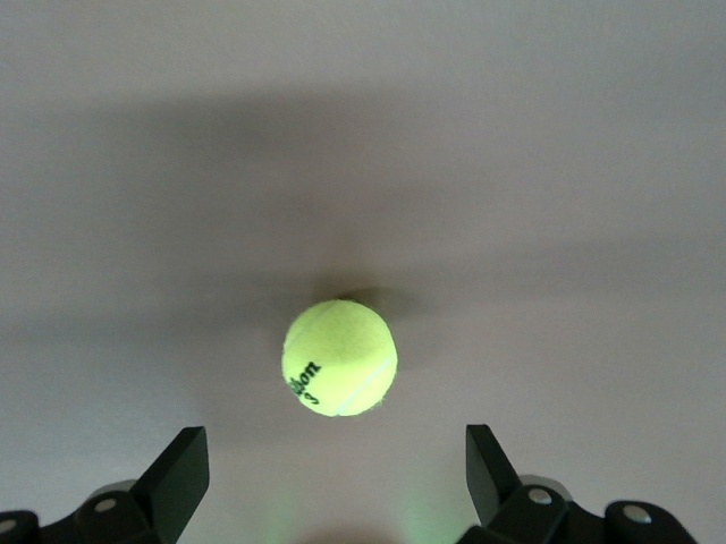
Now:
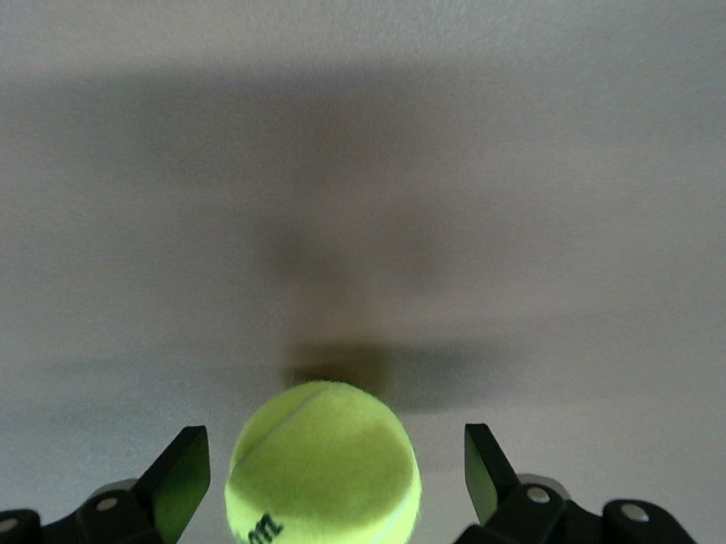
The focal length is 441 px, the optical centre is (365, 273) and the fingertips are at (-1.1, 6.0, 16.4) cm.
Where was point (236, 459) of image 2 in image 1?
[291, 337]
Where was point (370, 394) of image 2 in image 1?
[368, 306]
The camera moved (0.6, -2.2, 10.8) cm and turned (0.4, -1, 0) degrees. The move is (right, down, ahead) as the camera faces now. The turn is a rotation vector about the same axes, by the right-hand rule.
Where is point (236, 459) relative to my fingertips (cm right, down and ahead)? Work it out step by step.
Same point in image 1: (291, 337)
Lens distortion: small
Corrected for the turn = (291, 337) rotated by (-0.4, 1, 0) degrees = (299, 340)
Disparity in y = 340 − 459 = -119 px
Pixels from centre = 340 − 273 = 67 px
Depth = (focal length × move down − pixels from centre × move ahead) / disparity = (441 × (-2.2) − 67 × 10.8) / (-119) = (-970.2 − 723.6) / (-119) = -1693.8 / (-119) = 14.2 cm
Right of the camera = (x − centre x) × depth / focal length = (236 − 365) × 14.2 / 441 = -4.2 cm
Down from the camera = (y − centre y) × depth / focal length = (459 − 273) × 14.2 / 441 = 6.0 cm
From the fingertips = (right, down, depth) − fingertips = (-4.2, 6.0, 14.2) − (-1.1, 6.0, 16.4) = (-3.1, 0.0, -2.2) cm
Is that point where the fingertips would close? maybe
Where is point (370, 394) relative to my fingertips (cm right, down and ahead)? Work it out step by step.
Same point in image 1: (368, 306)
Lens distortion: small
Corrected for the turn = (368, 306) rotated by (-0.4, 1, 0) degrees = (376, 309)
Disparity in y = 309 − 394 = -85 px
Pixels from centre = 309 − 273 = 36 px
Depth = (focal length × move down − pixels from centre × move ahead) / disparity = (441 × (-2.2) − 36 × 10.8) / (-85) = (-970.2 − 388.8) / (-85) = -1359 / (-85) = 16.0 cm
Right of the camera = (x − centre x) × depth / focal length = (370 − 365) × 16.0 / 441 = 0.2 cm
Down from the camera = (y − centre y) × depth / focal length = (394 − 273) × 16.0 / 441 = 4.4 cm
From the fingertips = (right, down, depth) − fingertips = (0.2, 4.4, 16.0) − (-1.1, 6.0, 16.4) = (1.3, -1.6, -0.4) cm
Is that point where the fingertips would close? maybe
